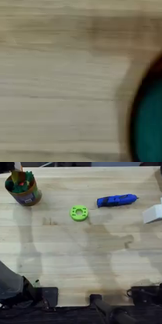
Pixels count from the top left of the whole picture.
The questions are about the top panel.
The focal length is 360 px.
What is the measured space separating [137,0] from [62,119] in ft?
0.415

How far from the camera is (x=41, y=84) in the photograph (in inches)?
13.24

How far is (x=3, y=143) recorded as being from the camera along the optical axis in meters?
0.338

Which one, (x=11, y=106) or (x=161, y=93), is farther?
(x=11, y=106)

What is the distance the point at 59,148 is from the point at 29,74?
70 mm

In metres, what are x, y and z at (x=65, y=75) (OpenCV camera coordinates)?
(-0.013, -0.005, 0.334)

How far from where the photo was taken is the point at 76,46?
0.334 m

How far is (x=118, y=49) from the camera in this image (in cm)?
33.0

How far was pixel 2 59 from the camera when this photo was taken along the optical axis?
13.41 inches

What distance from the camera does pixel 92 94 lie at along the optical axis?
33.1cm

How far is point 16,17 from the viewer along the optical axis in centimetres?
34.1

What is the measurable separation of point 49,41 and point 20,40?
0.082ft

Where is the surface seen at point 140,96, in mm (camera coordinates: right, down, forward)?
(39, 10, 237)

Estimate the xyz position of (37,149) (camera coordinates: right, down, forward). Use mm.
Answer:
(-36, 59, 335)

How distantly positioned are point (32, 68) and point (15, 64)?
0.015 meters

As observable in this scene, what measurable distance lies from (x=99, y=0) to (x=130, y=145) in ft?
0.503

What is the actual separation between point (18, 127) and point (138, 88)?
14.0cm

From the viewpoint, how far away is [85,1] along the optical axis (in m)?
0.335

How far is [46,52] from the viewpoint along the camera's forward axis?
337 millimetres

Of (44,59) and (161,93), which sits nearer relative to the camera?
(161,93)
